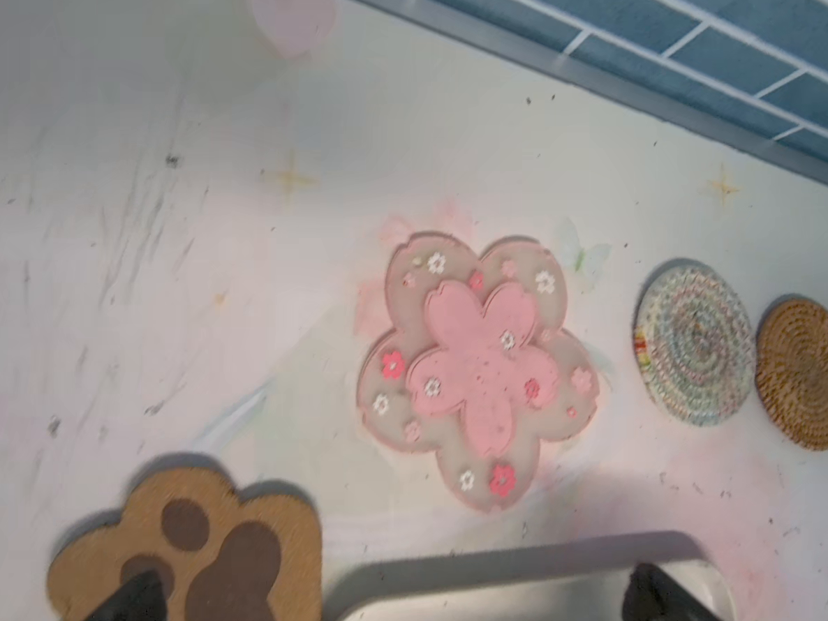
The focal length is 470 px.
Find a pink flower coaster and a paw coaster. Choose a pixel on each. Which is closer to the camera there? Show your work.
Pink flower coaster: at (477, 379), depth: about 28.5 cm
Paw coaster: at (236, 557), depth: about 23.2 cm
Depths: 23.2 < 28.5
Closer to the camera: paw coaster
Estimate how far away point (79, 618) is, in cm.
21.1
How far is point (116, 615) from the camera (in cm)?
7.8
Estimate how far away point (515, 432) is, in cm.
28.9
